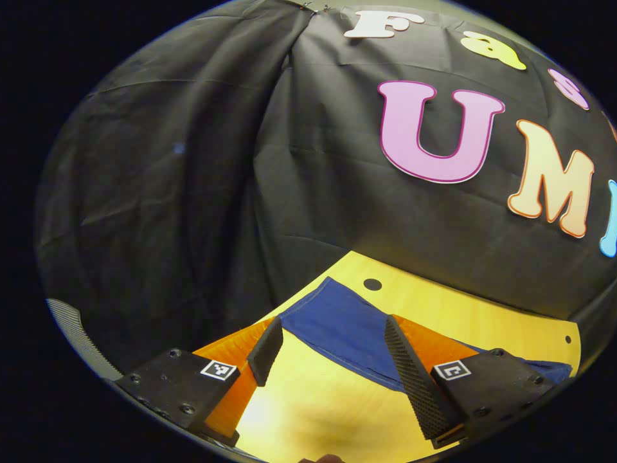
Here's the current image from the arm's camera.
Of point (486, 265) and point (290, 206), the one with the larger depth is point (290, 206).
The distance between the lens and point (491, 136) is 241 mm.
The z-distance from the camera to point (214, 368) is 63 mm.
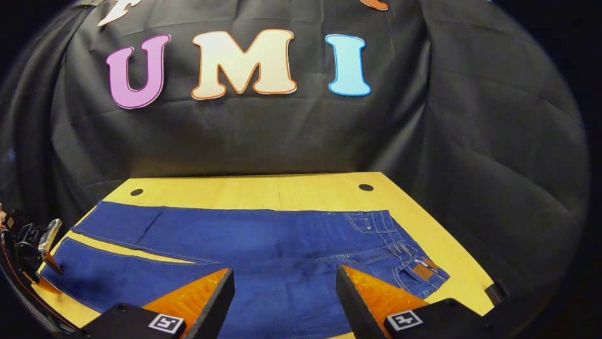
Of point (323, 210) and point (189, 297), the one with the larger depth is point (323, 210).
The distance between the lens and point (217, 225) is 445 mm.
The z-distance from the camera to point (175, 113) is 561 mm.
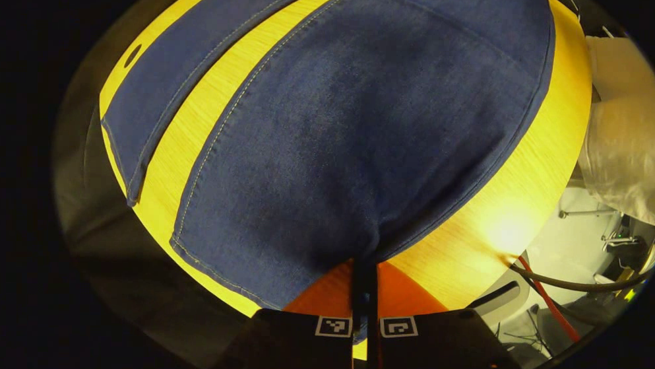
Of point (235, 290) and point (353, 291), the one with the larger depth is point (235, 290).
The distance between the lens and point (321, 212) is 120 mm.
The z-distance from the camera to point (278, 90) is 117 mm.
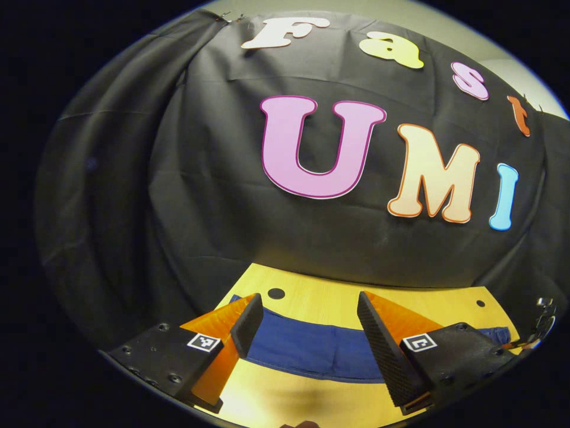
Of point (253, 270) and point (433, 185), the one with the larger depth is point (253, 270).
The distance between the lens and point (389, 213) is 449 mm.
The z-distance from the camera to point (446, 182) is 380 mm.
